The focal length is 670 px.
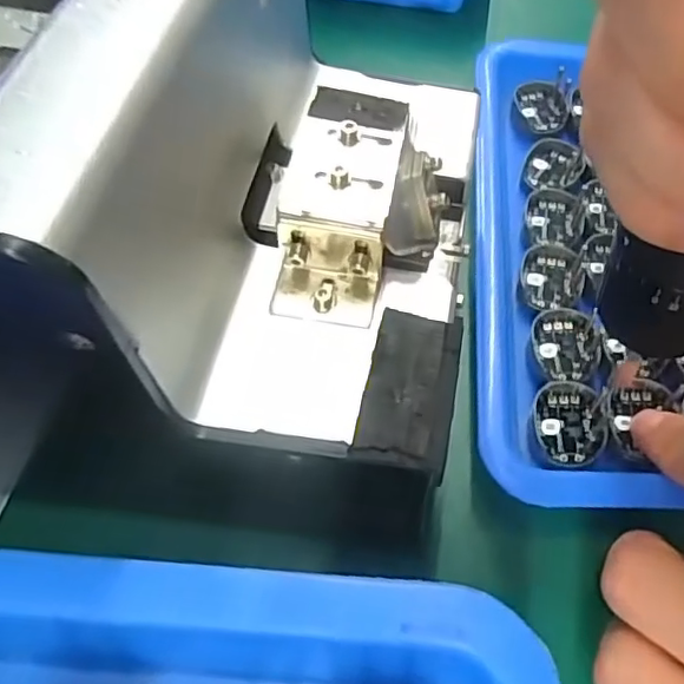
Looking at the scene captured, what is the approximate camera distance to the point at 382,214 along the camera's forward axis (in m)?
0.15

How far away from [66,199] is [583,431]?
0.17m

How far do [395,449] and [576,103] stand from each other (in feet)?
0.71

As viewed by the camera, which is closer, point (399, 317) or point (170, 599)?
point (170, 599)

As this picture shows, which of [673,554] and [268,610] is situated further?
[673,554]

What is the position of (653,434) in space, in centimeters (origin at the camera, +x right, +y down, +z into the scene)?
(10.1, 2.9, 20.3)

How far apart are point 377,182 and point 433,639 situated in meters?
0.10

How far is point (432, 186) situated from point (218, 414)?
0.08m

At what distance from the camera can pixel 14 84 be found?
4.49 inches

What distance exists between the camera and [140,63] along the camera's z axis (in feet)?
0.39

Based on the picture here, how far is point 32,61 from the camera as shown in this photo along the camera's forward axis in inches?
4.56

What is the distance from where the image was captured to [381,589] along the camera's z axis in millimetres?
134

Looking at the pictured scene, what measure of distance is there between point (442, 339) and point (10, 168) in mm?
95

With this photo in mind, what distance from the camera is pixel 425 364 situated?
160 millimetres

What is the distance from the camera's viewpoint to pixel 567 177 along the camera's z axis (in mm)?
270

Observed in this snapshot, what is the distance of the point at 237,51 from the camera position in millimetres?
192

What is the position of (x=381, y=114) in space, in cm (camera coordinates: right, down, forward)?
(1.1, -5.9, 16.7)

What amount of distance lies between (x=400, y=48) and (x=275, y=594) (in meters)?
0.29

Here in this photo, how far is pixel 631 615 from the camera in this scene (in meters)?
0.17

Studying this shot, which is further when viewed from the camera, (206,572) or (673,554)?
(673,554)

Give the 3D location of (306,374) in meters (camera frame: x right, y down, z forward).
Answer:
(-0.007, 0.006, 0.162)
